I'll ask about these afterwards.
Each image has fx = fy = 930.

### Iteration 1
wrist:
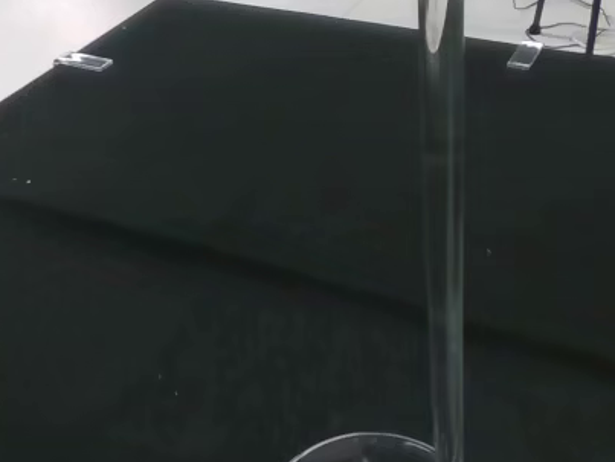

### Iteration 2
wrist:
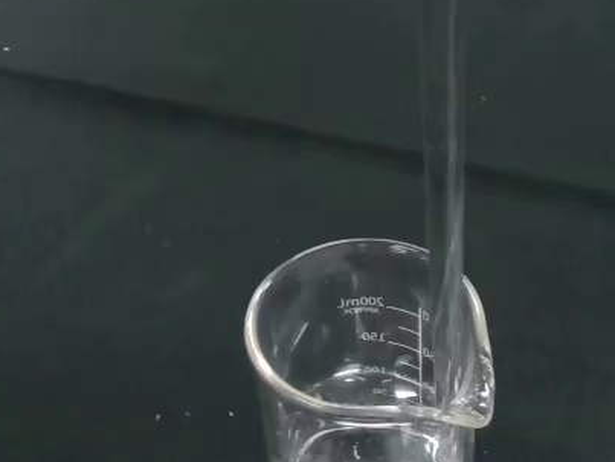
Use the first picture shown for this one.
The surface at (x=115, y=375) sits four hundred sixty-two millimetres from the camera.

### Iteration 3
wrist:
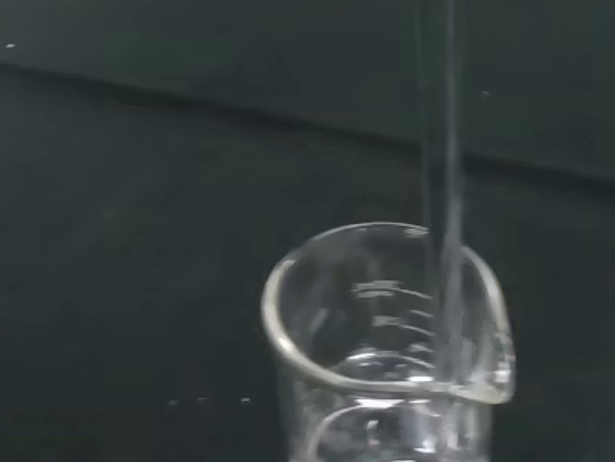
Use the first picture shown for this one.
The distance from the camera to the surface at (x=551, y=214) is five hundred fifty-four millimetres.
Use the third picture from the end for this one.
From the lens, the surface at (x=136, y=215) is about five hundred seventy-three millimetres away.

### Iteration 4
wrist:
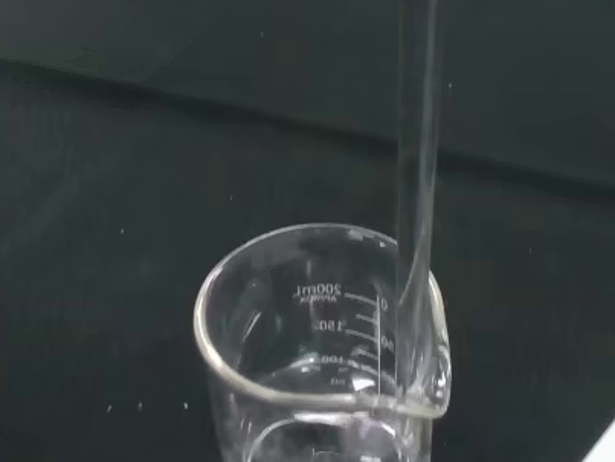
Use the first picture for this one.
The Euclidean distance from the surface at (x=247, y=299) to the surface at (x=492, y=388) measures one hundred thirty-eight millimetres.
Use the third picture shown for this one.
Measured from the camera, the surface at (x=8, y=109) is five hundred thirty-four millimetres away.
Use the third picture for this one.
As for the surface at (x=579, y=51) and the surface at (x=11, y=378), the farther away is the surface at (x=579, y=51).
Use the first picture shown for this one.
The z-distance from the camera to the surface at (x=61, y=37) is two thousand six hundred forty-three millimetres.
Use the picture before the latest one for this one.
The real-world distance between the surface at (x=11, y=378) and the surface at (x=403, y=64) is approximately two hundred eighty-four millimetres.
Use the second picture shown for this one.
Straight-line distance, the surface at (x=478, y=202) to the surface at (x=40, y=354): two hundred eight millimetres.
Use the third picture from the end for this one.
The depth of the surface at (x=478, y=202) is four hundred forty-one millimetres.
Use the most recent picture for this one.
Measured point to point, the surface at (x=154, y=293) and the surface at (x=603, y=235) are one hundred ninety-three millimetres apart.
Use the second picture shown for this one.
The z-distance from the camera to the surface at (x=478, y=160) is four hundred sixty-five millimetres.
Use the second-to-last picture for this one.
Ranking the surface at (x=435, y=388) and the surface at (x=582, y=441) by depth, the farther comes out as the surface at (x=582, y=441).
